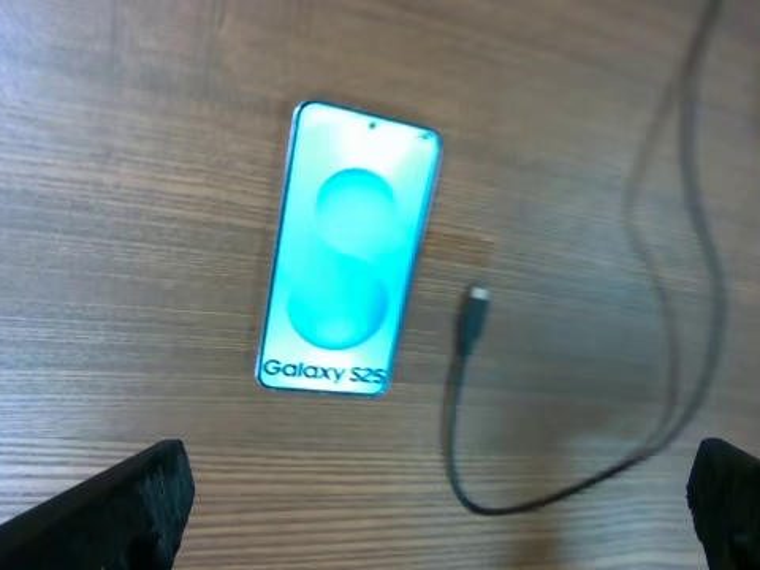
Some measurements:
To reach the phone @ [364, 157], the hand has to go left.
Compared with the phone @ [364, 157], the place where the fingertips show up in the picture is lower.
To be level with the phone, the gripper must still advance 7.1in.
